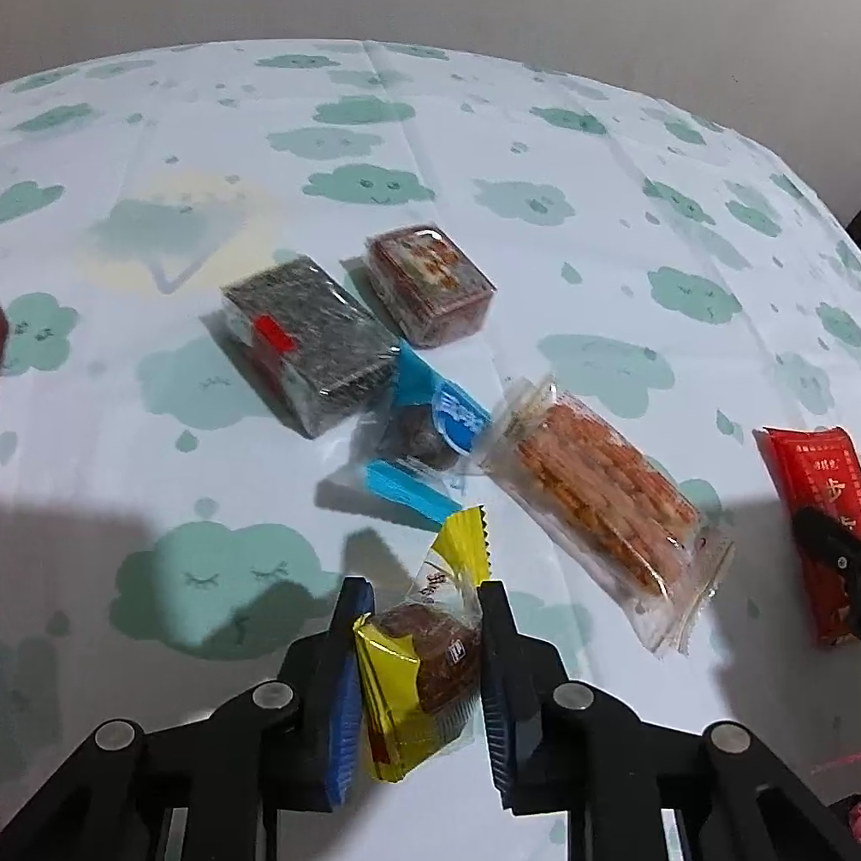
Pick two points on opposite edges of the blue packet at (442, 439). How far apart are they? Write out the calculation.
Real span ≈ 2.7 cm
Endpoints: (387, 423), (473, 449)
Span in the image = √((473 - 387)² + (449 - 423)²) = 90 px
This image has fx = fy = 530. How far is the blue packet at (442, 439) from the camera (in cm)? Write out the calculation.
Depth = focal length · real span / span in the image = 530 · 2.7 / 90 = 15.9 cm
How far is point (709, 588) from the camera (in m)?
0.173
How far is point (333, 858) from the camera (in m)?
0.114
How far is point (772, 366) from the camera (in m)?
0.255
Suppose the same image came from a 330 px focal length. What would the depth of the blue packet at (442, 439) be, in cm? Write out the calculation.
Depth = focal length · real span / span in the image = 330 · 2.7 / 90 = 9.9 cm
